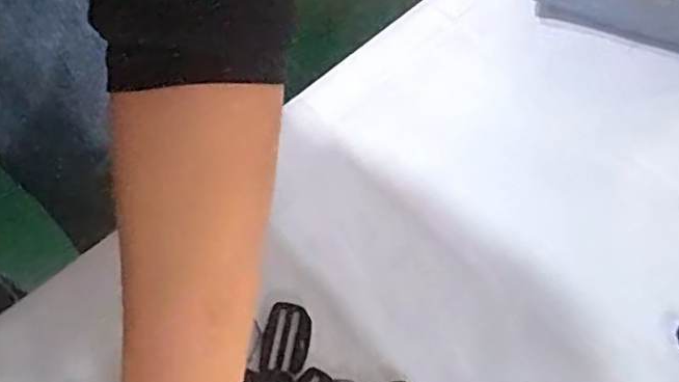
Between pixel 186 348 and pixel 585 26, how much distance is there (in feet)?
1.559

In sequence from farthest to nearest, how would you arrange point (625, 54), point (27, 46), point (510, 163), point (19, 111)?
point (625, 54)
point (510, 163)
point (19, 111)
point (27, 46)

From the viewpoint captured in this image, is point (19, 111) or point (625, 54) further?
point (625, 54)

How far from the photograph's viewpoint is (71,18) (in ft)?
1.381

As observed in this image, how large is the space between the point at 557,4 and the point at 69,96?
0.416 meters

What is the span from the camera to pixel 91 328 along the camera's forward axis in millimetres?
390

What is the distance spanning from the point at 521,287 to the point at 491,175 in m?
0.097

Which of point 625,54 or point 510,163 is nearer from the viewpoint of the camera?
point 510,163

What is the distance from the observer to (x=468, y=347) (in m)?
0.426

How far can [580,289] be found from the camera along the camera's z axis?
1.544 ft

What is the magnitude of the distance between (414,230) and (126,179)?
24.7 cm

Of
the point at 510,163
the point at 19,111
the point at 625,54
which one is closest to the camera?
the point at 19,111

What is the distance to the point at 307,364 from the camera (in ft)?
1.329

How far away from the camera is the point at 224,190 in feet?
0.833

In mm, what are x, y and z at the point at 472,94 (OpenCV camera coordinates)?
(107, -81, 567)

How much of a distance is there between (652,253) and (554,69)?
0.576ft

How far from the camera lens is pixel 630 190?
1.706 ft

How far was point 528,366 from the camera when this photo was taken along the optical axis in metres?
0.427

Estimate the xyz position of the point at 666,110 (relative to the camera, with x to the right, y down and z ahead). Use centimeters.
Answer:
(25.8, -6.7, 57.0)

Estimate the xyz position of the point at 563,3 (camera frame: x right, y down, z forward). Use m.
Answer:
(0.189, -0.164, 0.596)

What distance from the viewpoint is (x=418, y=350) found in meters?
0.419

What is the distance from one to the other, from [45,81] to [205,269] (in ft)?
0.780

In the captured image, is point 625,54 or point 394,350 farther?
point 625,54
